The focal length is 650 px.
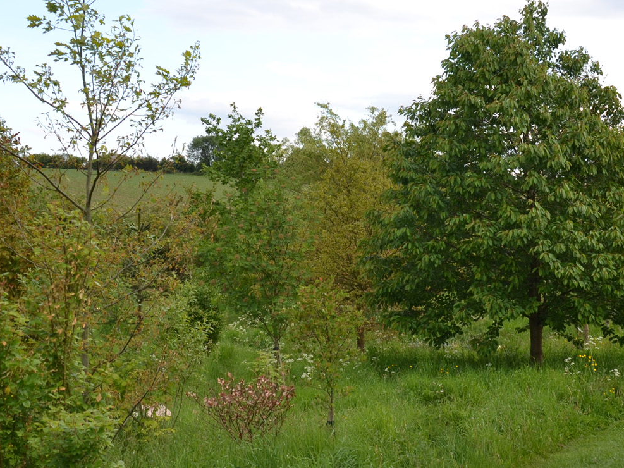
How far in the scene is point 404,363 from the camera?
1422 centimetres

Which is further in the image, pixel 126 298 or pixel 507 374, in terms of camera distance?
pixel 507 374

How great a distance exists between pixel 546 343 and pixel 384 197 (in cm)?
599

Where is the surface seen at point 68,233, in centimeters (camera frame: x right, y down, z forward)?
(-209, 0, 621)

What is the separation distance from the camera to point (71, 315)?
598 cm

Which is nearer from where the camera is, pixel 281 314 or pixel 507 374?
pixel 507 374

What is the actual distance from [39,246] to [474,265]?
335 inches

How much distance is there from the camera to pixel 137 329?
24.0ft

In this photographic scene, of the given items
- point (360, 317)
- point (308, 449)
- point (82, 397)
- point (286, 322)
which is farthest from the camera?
point (286, 322)

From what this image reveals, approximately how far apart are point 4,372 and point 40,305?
2.01 feet

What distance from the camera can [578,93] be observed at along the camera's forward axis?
1217cm

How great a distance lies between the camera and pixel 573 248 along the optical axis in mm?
11171

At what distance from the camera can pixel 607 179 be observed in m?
12.4

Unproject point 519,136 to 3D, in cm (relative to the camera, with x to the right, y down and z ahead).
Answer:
(403, -190, 1228)

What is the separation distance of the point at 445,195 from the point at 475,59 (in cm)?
278

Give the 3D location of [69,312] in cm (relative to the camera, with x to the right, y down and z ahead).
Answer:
(-201, 67, 600)

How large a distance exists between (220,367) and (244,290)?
189 centimetres

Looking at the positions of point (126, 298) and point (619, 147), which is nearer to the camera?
point (126, 298)

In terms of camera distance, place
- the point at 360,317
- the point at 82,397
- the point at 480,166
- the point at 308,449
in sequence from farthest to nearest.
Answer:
the point at 480,166 → the point at 360,317 → the point at 308,449 → the point at 82,397

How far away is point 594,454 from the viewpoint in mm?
8821

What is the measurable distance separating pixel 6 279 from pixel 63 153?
1.53 metres

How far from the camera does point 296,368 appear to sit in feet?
49.9

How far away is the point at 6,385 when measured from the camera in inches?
215
